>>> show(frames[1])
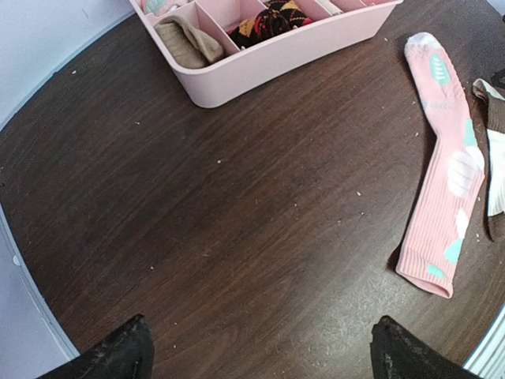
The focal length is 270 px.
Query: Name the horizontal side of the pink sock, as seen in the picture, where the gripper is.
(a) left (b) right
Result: a
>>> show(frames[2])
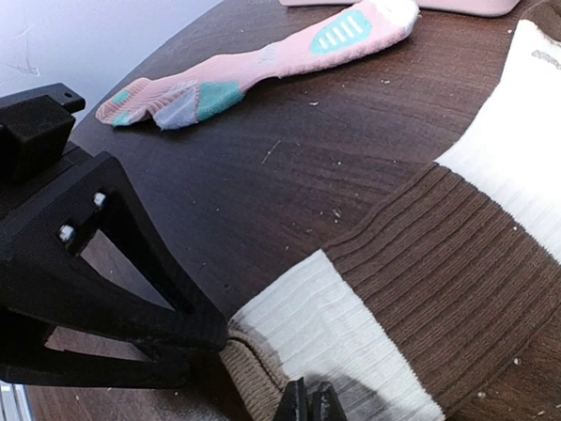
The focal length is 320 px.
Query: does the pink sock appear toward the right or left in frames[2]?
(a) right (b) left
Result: b
